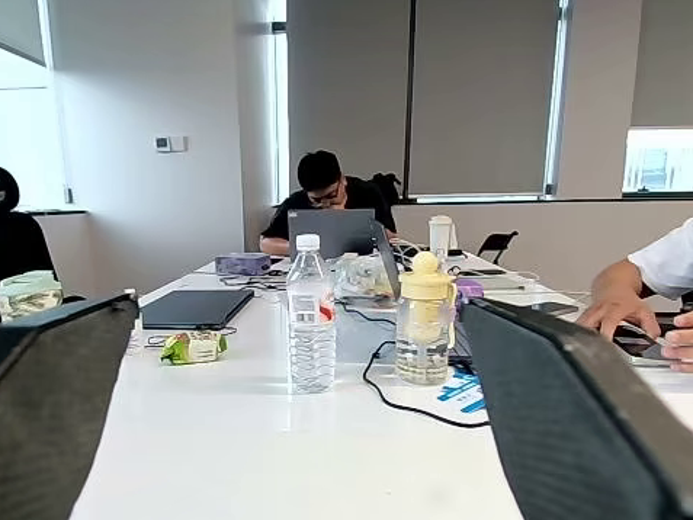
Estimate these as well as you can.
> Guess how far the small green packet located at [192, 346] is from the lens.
72.6 cm.
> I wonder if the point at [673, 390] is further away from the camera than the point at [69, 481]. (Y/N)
Y.
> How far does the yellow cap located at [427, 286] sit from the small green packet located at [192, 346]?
40.4 cm.
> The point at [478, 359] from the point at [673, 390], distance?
71.9 cm.
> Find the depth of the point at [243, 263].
159.5 cm.
